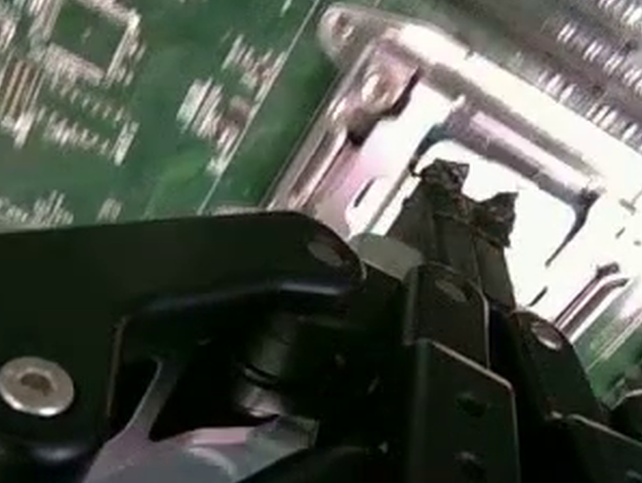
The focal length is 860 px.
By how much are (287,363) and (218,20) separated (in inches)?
3.89

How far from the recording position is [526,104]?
18.2 centimetres

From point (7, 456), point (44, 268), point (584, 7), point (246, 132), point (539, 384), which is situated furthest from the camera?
point (246, 132)

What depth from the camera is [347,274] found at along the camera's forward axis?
0.366 feet

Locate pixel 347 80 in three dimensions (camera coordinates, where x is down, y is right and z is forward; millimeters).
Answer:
(-34, 6, 182)

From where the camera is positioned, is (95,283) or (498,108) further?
(498,108)

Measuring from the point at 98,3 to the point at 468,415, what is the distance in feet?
0.434

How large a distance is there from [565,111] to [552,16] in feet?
0.069

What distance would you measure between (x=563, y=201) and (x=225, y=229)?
10.4 cm

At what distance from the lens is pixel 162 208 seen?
0.680 feet

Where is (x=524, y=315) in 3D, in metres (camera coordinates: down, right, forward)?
(0.011, 0.030, 0.125)

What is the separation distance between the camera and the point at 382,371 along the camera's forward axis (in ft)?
0.337

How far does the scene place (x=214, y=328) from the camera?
9.9 centimetres

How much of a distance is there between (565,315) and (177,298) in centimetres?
13.6

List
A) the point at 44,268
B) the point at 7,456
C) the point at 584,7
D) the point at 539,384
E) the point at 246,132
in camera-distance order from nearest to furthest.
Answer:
the point at 7,456 < the point at 44,268 < the point at 539,384 < the point at 584,7 < the point at 246,132

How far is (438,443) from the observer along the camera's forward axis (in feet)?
0.267

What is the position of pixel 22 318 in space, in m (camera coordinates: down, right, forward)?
(0.007, -0.027, 0.080)

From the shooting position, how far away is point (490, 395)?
94mm

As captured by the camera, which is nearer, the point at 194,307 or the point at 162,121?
the point at 194,307

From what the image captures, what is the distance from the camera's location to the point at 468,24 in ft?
0.577

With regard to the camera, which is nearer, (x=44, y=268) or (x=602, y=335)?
(x=44, y=268)

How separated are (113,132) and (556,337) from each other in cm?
11.7

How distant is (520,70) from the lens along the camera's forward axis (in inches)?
7.05
